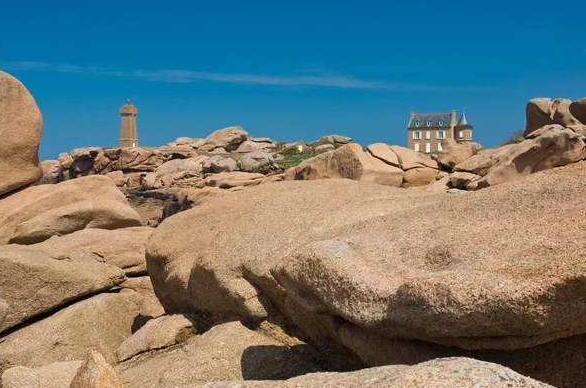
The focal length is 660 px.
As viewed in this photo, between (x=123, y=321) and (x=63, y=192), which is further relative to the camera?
(x=63, y=192)

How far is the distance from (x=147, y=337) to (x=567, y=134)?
1050 centimetres

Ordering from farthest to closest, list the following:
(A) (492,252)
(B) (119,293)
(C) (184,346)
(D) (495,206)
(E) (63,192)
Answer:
(E) (63,192)
(B) (119,293)
(C) (184,346)
(D) (495,206)
(A) (492,252)

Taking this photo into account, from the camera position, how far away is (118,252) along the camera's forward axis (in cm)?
1181

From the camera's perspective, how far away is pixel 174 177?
138 feet

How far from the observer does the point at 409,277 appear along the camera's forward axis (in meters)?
4.94

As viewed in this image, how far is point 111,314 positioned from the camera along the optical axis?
958 centimetres

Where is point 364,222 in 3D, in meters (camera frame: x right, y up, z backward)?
(0.72, -0.29, -6.69)

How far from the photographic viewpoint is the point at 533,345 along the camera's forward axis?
4369 mm

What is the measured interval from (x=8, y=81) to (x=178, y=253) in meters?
8.93

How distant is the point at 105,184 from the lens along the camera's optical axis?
54.5 ft

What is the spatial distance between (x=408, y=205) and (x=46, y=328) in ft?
16.7

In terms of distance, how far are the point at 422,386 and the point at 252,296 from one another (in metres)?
3.84

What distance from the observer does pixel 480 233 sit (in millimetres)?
5274

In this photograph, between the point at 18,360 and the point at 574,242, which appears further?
the point at 18,360

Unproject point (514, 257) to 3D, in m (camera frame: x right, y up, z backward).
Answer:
(1.52, -0.43, -4.54)

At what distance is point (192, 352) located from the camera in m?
6.68

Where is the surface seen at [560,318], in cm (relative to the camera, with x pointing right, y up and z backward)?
(165, -77, -409)

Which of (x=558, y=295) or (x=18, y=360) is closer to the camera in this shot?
(x=558, y=295)

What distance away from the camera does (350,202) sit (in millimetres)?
8248

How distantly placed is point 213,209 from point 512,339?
18.0 feet

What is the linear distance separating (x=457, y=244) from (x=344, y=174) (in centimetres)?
1323

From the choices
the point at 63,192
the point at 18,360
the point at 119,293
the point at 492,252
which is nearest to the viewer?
the point at 492,252
